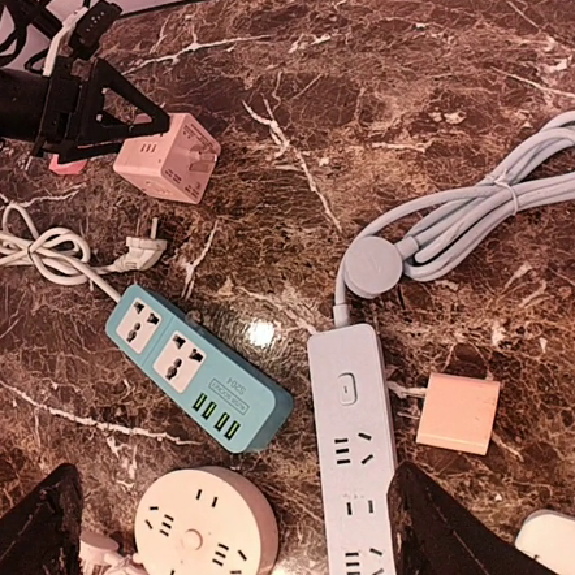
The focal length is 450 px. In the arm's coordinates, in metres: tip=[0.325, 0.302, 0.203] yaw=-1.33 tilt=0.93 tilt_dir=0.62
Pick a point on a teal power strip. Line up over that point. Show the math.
Teal power strip: pixel (241, 406)
Spot straight below the gripper: (366, 455)
Gap right in the picture ≈ -0.078 m
Gap up in the picture ≈ 0.034 m
Picture right, in the arm's axes = (cos(yaw), sin(yaw)) = (cos(-1.33), sin(-1.33)) = (0.238, -0.971)
Picture up, in the arm's axes = (-sin(yaw), cos(yaw)) = (0.971, 0.238)
Move = gap right × picture right + gap up × picture up = -0.078 × (0.238, -0.971) + 0.034 × (0.971, 0.238) = (0.014, 0.084) m
Goal = tip + move = (0.325, 0.302) + (0.014, 0.084) = (0.339, 0.386) m
Length of the move = √(0.014² + 0.084²) = 0.085 m
Lined up before the move (within 0.02 m)? 0.085 ≥ 0.02, so no
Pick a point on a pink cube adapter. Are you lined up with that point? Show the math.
Pink cube adapter: pixel (461, 405)
Spot straight below the gripper: (366, 455)
Gap right in the picture ≈ 0.055 m
Gap up in the picture ≈ 0.024 m
Picture right, in the arm's axes = (cos(yaw), sin(yaw)) = (cos(-1.33), sin(-1.33)) = (0.238, -0.971)
Picture up, in the arm's axes = (-sin(yaw), cos(yaw)) = (0.971, 0.238)
Move = gap right × picture right + gap up × picture up = 0.055 × (0.238, -0.971) + 0.024 × (0.971, 0.238) = (0.036, -0.048) m
Goal = tip + move = (0.325, 0.302) + (0.036, -0.048) = (0.361, 0.254) m
Length of the move = √(0.036² + (-0.048)²) = 0.060 m
Lined up (within 0.02 m)? 0.060 ≥ 0.02, so no
